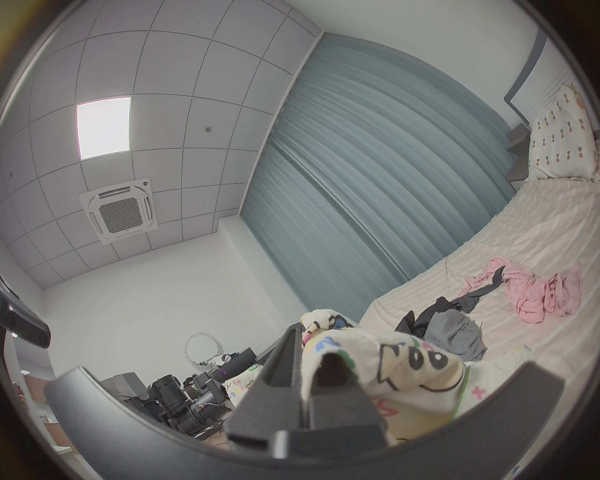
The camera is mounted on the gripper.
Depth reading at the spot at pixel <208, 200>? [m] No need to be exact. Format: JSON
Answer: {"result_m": 2.4}
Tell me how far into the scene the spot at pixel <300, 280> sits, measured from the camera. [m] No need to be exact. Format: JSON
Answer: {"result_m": 2.5}
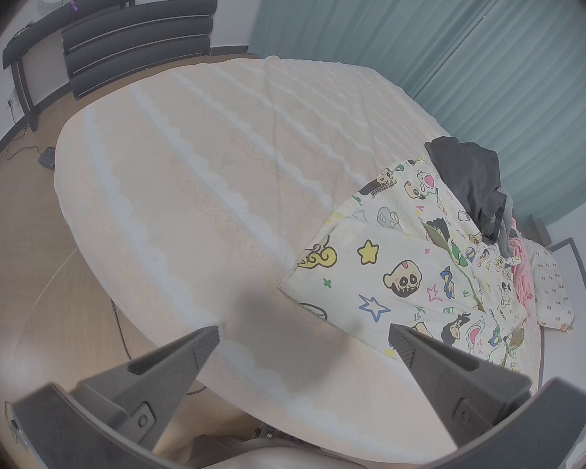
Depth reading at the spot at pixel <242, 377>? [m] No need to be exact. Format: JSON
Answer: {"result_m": 0.1}
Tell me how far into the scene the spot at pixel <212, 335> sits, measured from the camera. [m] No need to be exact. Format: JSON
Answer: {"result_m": 0.1}
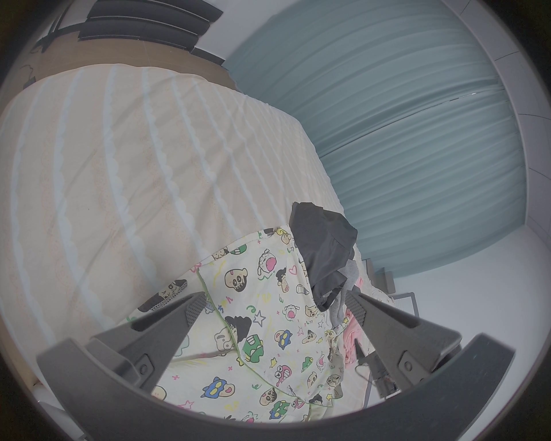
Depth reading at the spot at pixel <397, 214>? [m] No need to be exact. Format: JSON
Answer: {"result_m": 1.2}
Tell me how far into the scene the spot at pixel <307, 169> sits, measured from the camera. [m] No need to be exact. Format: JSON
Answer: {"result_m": 0.7}
